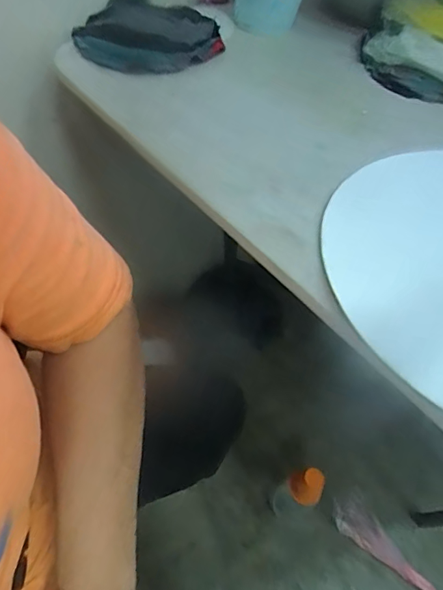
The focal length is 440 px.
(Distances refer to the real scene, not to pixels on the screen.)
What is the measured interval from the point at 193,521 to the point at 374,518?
353 mm

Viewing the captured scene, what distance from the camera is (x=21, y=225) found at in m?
0.222

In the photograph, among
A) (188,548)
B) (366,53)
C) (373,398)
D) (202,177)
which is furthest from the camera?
(373,398)

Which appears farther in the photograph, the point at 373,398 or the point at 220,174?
the point at 373,398

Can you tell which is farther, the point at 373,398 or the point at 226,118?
the point at 373,398

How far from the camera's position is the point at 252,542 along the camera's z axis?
838 millimetres

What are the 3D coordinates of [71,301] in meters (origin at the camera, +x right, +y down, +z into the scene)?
(-0.092, 0.004, 0.268)

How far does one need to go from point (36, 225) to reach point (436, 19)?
445mm

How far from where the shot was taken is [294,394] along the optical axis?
101.3cm

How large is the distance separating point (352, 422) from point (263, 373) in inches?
8.48

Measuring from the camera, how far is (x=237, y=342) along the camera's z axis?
3.471ft

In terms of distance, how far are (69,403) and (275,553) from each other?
2.292 feet

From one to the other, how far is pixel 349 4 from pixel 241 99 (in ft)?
1.008

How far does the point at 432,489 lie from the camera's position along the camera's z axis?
0.875 meters

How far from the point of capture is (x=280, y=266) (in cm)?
30.5

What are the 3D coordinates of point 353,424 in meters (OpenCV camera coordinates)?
(0.278, 0.272, 0.956)

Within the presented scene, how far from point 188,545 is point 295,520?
0.664ft

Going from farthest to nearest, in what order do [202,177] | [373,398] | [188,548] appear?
1. [373,398]
2. [188,548]
3. [202,177]

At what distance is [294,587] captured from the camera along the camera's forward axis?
81.6cm

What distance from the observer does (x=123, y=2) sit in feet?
1.562

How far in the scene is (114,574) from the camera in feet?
0.951

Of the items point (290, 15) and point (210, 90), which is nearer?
point (210, 90)

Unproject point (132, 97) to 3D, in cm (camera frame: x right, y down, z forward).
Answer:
(-8.0, -17.8, 38.6)
